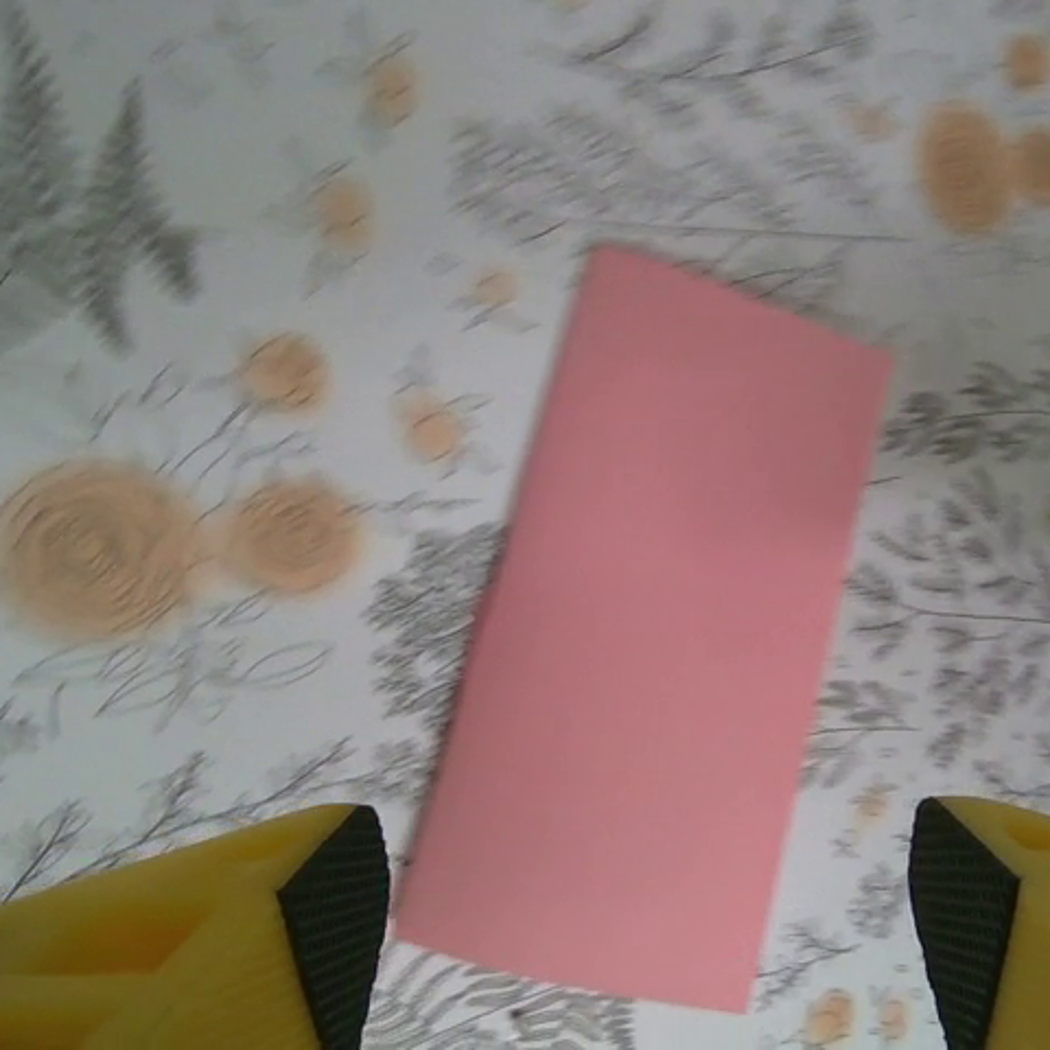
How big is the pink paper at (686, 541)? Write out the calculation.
True size ≈ 20.6 cm
Edge pixels: (564, 983), (754, 300)
Apparent size = √((754 - 564)² + (983 - 300)²) = 709 px
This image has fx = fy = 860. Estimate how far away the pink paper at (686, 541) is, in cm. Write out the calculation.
Depth = focal length · true size / apparent size = 860 · 20.6 / 709 = 25.0 cm
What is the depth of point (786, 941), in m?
0.27
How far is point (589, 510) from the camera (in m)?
0.24
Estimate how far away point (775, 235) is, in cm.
26.5
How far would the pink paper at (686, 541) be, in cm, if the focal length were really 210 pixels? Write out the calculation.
Depth = focal length · true size / apparent size = 210 · 20.6 / 709 = 6.1 cm
